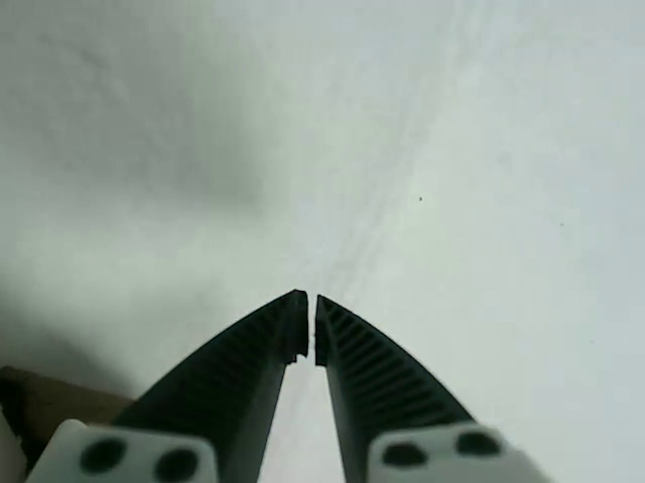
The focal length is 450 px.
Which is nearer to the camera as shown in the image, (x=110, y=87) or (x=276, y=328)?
(x=276, y=328)

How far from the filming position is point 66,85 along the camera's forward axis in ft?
0.447

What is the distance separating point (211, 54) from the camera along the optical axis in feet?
0.457

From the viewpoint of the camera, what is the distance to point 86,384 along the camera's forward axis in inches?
6.44

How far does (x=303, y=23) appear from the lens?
0.140 m

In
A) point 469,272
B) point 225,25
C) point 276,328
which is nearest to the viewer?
point 276,328

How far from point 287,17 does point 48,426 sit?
16.3 centimetres

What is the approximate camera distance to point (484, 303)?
17.7 cm

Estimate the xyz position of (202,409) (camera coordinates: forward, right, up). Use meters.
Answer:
(0.086, -0.025, -0.032)

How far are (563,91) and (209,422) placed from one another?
152mm

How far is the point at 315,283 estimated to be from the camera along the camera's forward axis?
6.49 inches

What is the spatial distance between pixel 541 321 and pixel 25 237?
0.189m

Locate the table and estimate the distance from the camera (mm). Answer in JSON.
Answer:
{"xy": [463, 140], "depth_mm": 157}

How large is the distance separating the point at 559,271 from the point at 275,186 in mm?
114

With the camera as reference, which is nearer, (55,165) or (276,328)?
(276,328)

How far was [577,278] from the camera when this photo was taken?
17.9cm

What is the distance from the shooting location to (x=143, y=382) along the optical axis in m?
0.167

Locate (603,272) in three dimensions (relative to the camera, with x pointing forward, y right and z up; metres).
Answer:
(0.180, 0.106, -0.012)
